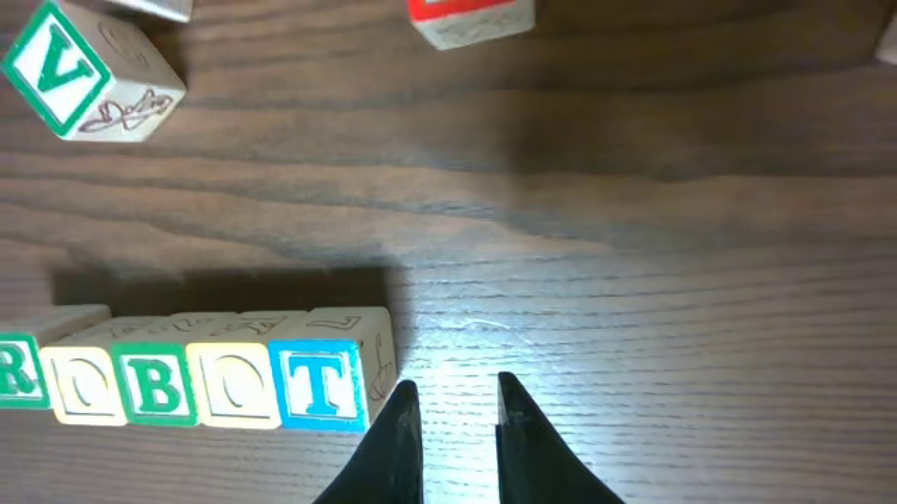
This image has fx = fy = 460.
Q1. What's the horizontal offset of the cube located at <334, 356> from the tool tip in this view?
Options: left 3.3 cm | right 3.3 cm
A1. left 3.3 cm

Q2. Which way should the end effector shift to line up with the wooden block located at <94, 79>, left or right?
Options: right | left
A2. left

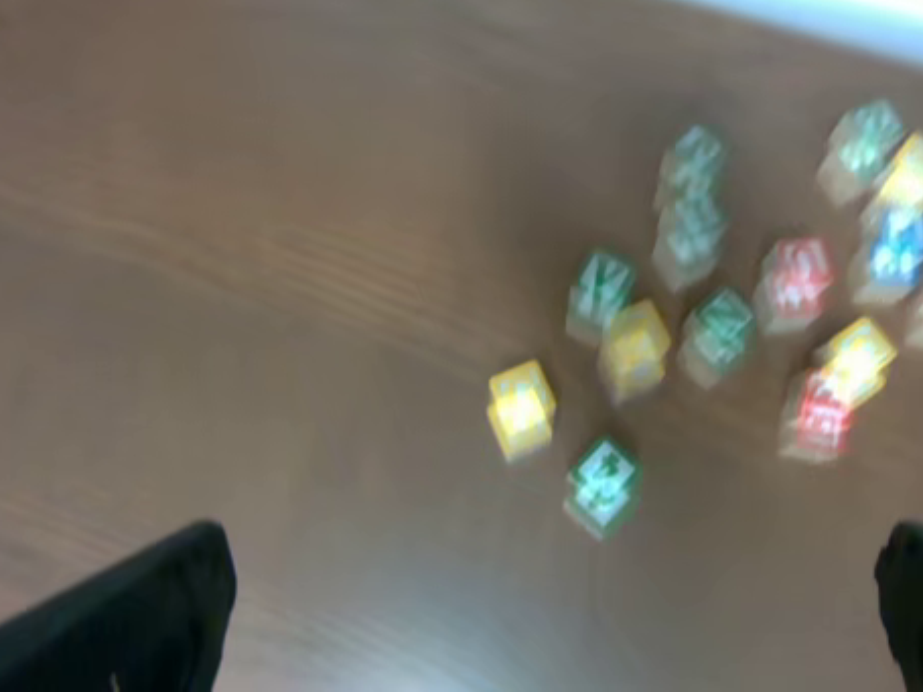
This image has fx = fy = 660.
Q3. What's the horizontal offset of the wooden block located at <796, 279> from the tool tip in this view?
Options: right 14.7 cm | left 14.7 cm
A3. right 14.7 cm

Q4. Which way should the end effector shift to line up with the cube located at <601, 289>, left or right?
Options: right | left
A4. right

